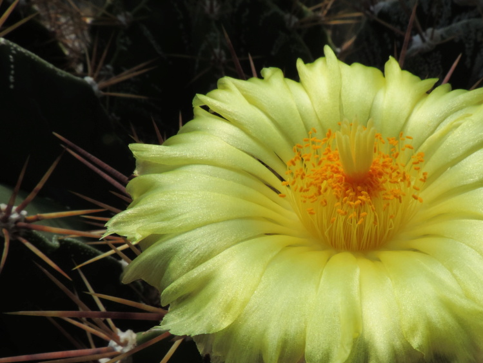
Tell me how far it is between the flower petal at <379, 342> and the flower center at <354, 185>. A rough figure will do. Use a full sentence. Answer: In the real scene, the flower petal at <379, 342> and the flower center at <354, 185> are separated by 4 centimetres, point to point.
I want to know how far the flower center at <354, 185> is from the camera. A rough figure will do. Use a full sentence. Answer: The depth of the flower center at <354, 185> is 15 centimetres.
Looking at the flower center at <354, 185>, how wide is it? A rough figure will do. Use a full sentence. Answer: In reality, the flower center at <354, 185> is 2 centimetres wide.
